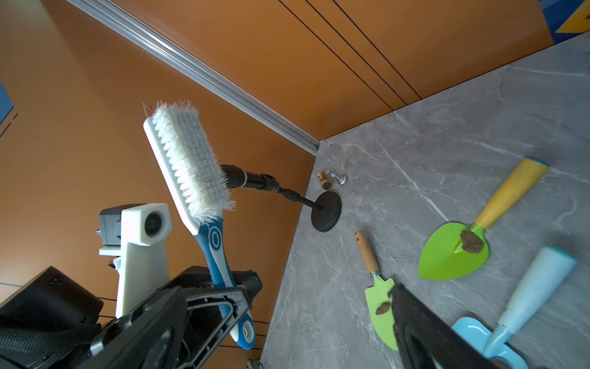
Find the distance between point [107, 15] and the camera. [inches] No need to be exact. 21 inches
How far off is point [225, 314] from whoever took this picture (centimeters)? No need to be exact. 16 centimeters
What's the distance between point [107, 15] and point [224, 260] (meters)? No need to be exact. 0.72 meters
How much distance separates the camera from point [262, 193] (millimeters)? 730 millimeters
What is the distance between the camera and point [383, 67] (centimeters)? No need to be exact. 46 centimeters
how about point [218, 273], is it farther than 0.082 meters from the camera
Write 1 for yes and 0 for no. 1
